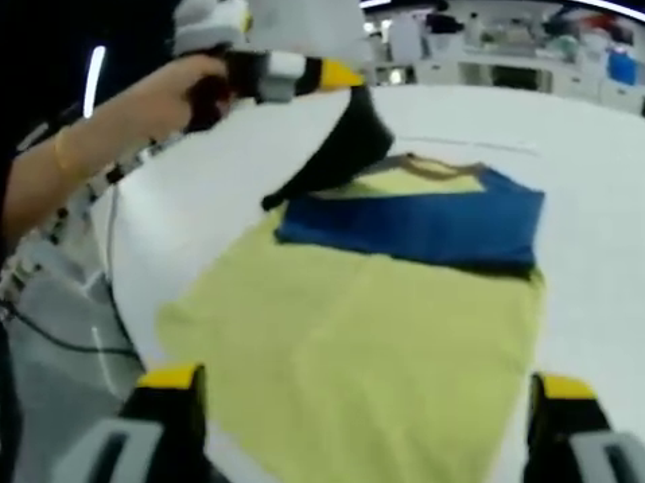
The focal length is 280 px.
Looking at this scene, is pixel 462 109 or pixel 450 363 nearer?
pixel 450 363

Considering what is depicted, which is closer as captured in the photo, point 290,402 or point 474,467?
point 474,467

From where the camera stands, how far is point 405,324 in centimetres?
21.1

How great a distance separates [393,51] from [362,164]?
96.78 inches

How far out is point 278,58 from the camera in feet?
0.65

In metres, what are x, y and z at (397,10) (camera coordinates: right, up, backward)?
(1.272, 4.540, -4.012)

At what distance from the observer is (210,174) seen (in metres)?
0.69

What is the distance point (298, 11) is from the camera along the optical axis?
2197mm

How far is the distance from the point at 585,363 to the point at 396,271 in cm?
18.9

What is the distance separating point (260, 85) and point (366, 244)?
7.54 inches

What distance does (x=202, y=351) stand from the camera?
0.807 ft

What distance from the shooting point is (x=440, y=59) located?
1.85 metres

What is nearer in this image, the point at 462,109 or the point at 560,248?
the point at 560,248

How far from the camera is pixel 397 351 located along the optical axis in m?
0.19

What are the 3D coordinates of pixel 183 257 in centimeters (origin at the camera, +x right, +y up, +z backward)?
(-21.4, -2.4, -39.9)

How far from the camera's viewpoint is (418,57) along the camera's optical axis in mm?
2015

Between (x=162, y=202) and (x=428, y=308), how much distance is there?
2.272 ft

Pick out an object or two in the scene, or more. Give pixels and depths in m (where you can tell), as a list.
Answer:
- white table (633, 244)
- yellow-and-blue garment (377, 322): 0.221 m
